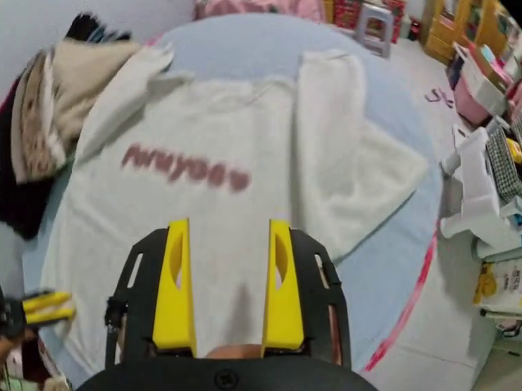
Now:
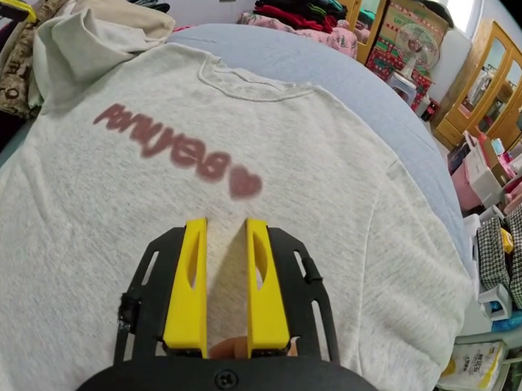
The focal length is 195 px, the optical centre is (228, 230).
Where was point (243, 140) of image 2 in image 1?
[232, 148]
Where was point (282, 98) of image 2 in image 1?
[250, 101]
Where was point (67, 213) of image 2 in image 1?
[135, 233]
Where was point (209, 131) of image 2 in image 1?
[207, 146]
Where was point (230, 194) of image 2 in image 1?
[232, 194]
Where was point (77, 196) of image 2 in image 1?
[137, 221]
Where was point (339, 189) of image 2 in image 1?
[305, 163]
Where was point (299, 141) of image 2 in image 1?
[271, 134]
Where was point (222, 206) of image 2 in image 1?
[231, 199]
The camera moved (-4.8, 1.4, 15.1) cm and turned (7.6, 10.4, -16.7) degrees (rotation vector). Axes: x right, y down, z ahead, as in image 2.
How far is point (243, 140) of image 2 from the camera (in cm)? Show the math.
In image 1: (232, 148)
Lens distortion: too large to triangulate
Depth by eye ≈ 29.9 cm
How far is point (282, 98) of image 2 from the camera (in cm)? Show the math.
In image 1: (250, 101)
Lens distortion: too large to triangulate
Depth by eye ≈ 34.4 cm
